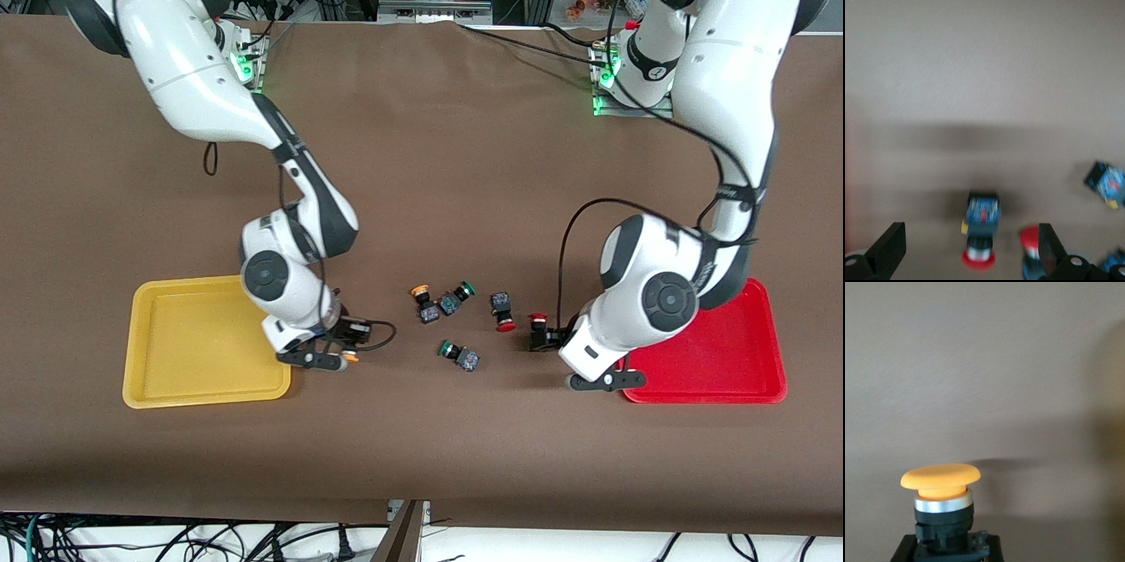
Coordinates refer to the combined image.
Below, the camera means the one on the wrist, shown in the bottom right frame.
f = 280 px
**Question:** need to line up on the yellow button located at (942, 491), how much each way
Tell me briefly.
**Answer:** Shift it 0.003 m left and 0.043 m up.

